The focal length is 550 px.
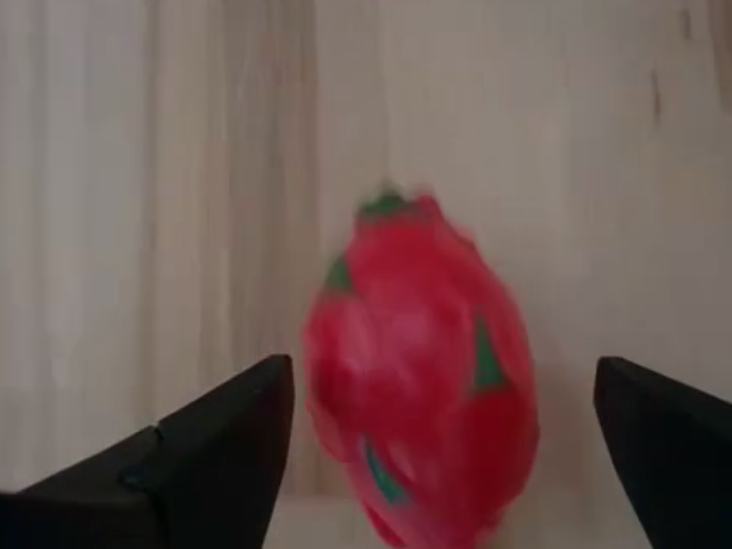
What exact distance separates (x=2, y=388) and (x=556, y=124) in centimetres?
17.5

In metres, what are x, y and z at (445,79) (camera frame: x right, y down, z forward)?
(0.023, -0.055, 0.154)

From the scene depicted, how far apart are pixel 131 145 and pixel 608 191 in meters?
0.14

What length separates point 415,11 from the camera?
15.9cm

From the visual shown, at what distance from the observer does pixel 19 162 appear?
0.17 metres

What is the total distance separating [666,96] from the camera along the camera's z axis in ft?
0.47

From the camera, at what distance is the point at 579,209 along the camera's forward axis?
0.14 meters

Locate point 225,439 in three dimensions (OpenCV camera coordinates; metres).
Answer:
(-0.019, 0.022, 0.074)

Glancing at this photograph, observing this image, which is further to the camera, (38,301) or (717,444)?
(38,301)

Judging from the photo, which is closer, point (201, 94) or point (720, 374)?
point (720, 374)

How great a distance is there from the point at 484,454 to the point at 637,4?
0.424ft

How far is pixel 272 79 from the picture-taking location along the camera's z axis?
16.4 centimetres

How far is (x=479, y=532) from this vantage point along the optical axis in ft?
0.35

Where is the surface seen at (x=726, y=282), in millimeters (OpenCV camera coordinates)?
(91, 2, 133)

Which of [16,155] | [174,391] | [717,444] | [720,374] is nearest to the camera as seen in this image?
[717,444]

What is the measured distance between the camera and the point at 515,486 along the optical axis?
10.6cm

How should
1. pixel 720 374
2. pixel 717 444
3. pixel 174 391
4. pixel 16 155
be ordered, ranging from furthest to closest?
1. pixel 16 155
2. pixel 174 391
3. pixel 720 374
4. pixel 717 444

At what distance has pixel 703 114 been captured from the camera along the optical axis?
0.461ft

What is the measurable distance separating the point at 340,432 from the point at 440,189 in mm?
73

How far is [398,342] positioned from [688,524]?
2.07 inches

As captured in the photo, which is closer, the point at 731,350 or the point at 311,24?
the point at 731,350

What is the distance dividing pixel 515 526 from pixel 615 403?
0.06m

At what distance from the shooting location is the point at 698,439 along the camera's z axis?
0.238ft
